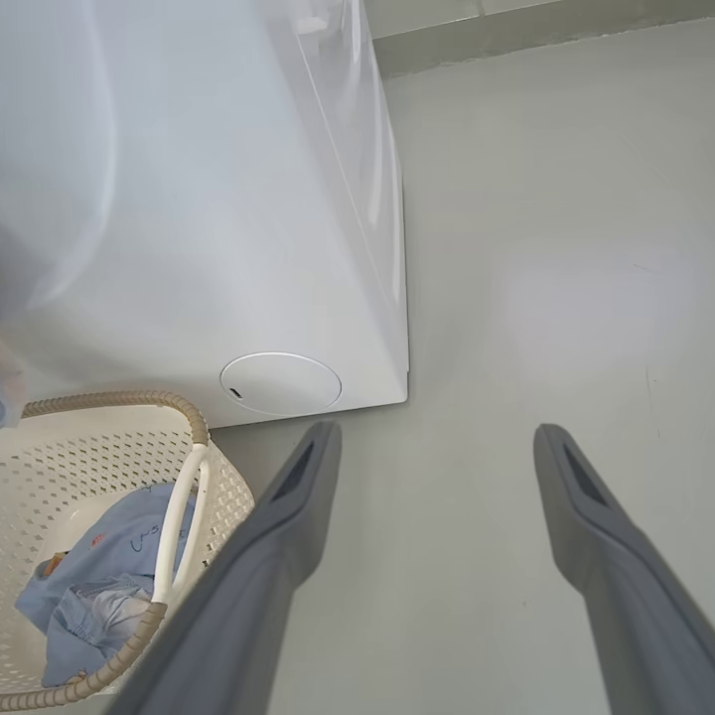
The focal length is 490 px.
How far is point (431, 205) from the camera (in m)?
0.65
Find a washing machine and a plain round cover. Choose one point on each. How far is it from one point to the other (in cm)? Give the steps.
Washing machine: at (183, 199), depth ≈ 27.6 cm
Plain round cover: at (281, 381), depth ≈ 43.4 cm
Offset in the image plane ≈ 11.3 cm
Depth offset = 43.4 − 27.6 = 15.8 cm
Total distance = √(offset in the image plane² + depth offset²) = √(11.3² + 15.8²) = 19.4 cm
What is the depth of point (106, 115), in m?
0.24
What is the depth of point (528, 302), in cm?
53.2
